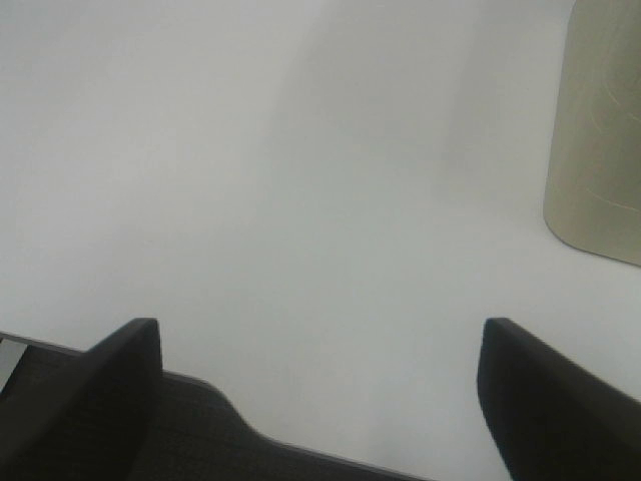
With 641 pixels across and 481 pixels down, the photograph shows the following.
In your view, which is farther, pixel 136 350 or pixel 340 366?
pixel 340 366

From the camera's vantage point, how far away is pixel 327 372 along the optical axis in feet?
1.11

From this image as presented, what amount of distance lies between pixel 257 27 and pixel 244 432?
40.5 centimetres

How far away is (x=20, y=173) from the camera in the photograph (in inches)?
16.94

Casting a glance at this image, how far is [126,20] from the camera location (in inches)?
21.42

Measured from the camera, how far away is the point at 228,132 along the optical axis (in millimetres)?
455

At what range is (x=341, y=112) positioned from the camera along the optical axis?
18.49 inches

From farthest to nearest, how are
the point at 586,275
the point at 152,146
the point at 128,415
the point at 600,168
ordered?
the point at 152,146, the point at 586,275, the point at 600,168, the point at 128,415

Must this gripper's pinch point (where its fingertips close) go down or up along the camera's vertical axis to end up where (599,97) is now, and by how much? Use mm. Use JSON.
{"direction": "up", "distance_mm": 105}

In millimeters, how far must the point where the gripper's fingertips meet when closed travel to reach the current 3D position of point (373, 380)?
229

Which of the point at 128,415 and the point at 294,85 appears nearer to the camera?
the point at 128,415

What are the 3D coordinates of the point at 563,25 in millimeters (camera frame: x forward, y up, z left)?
(537, 209, -257)

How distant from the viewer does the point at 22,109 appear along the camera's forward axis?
0.47 metres

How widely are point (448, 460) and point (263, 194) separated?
9.31 inches

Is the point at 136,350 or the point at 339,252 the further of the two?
the point at 339,252

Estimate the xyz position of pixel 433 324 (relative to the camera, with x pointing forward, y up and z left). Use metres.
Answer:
(0.356, -0.072, -0.080)

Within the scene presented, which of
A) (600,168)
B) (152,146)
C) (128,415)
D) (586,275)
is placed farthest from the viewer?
(152,146)

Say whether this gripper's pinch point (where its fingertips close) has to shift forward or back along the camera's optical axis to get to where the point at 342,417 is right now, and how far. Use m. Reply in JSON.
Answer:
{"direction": "forward", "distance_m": 0.201}

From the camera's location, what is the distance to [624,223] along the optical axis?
34.6 centimetres

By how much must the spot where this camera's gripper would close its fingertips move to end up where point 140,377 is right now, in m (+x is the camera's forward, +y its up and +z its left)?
(-0.015, -0.001, 0.038)

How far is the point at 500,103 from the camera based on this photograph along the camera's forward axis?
1.558 feet

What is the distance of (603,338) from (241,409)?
0.25 m

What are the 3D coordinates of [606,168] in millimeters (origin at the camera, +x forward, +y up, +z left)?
(318, 34, -180)

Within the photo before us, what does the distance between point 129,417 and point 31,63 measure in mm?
517

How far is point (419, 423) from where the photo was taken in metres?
0.32

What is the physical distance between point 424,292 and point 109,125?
0.32 metres

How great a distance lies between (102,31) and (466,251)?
0.43 m
